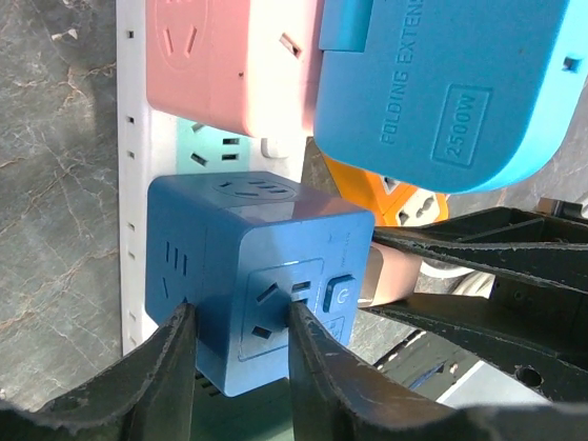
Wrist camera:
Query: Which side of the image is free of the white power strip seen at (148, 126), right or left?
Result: right
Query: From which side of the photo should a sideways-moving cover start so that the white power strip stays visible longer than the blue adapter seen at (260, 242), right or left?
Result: right
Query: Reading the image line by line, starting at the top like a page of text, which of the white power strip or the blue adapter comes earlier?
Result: the white power strip
